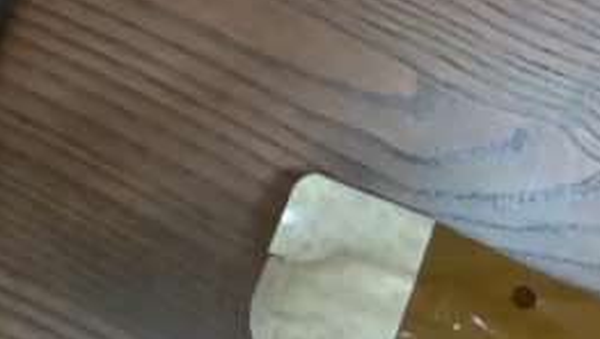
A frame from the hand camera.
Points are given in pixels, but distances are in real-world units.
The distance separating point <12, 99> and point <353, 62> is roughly 115 mm.
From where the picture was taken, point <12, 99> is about 249 mm away.
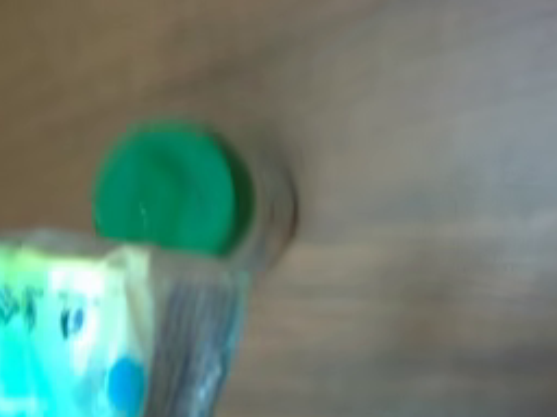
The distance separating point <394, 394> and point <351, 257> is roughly 65 mm.
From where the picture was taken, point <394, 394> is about 334 mm away.
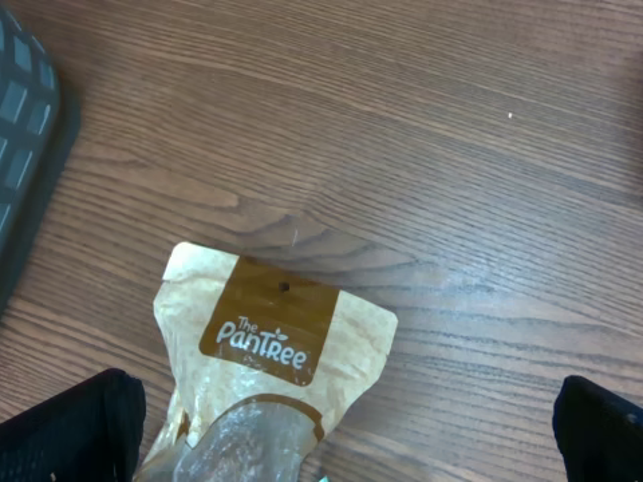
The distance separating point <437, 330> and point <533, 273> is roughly 76 mm.
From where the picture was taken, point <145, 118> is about 329 mm away.
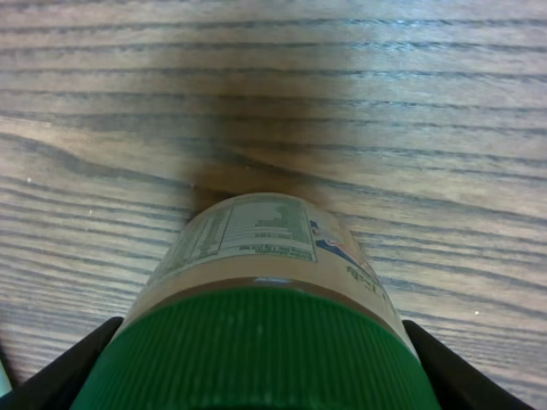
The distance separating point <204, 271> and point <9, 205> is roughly 100 mm.
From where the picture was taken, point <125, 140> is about 120 mm away.
